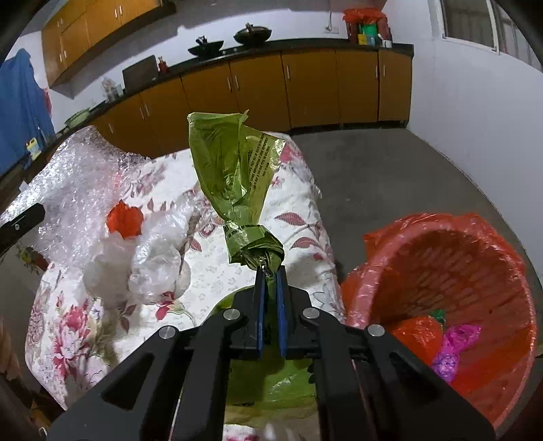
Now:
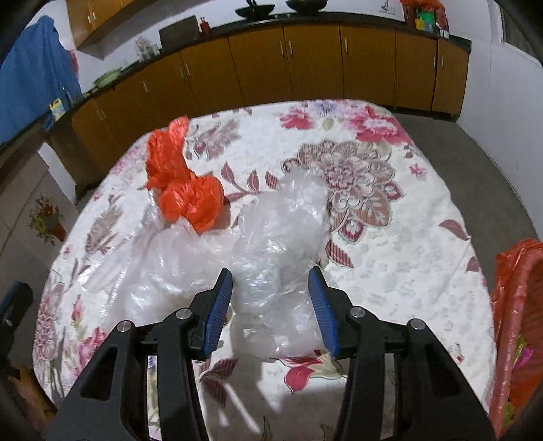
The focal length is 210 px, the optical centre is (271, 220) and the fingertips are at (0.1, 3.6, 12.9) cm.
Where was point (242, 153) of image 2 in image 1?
[162, 189]
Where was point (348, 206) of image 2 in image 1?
[210, 216]
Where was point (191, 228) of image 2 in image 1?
[120, 236]
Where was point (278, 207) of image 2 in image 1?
[160, 219]
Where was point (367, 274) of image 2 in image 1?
[209, 254]
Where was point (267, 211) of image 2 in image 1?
[155, 221]
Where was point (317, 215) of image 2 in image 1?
[181, 222]
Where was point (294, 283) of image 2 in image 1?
[159, 255]
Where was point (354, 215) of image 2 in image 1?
[212, 220]
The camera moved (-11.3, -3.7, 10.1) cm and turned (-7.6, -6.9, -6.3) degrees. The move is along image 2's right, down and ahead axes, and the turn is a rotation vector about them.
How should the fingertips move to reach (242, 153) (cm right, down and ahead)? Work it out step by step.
Match in image 1: (162, 189)
Lens distortion: too large to triangulate
Estimated depth ≈ 26.0 cm
Right of the camera ≈ -3.7 cm
Down from the camera ≈ -8.7 cm
Offset = (right, down, depth) - fingertips = (-3.7, -8.7, 26.0) - (0.1, 3.6, 12.9) = (-3.8, -12.3, 13.1) cm
Would closing now pinch that exact spot? no
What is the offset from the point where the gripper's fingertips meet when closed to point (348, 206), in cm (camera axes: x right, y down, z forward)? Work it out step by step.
Match in image 1: (210, 216)
Lens distortion: small
Without the rotation = (210, 216) rotated by (7.6, 6.9, 6.3) degrees = (238, 183)
Shift in x = 238 - 348 = -110 px
Pixels from centre = 238 - 271 = -33 px
Depth = (focal length * move right - pixels from centre * move ahead) / shift = (210 * (-11.3) - (-33) * 10.1) / (-110) = (-2373 - (-333.3)) / (-110) = -2039.7 / (-110) = 18.5 cm
Right of the camera ≈ 7.2 cm
Down from the camera ≈ -1.3 cm
Offset = (right, down, depth) - fingertips = (7.2, -1.3, 18.5) - (0.1, 3.6, 12.9) = (7.1, -4.9, 5.6) cm
Would closing now pinch that exact spot? no
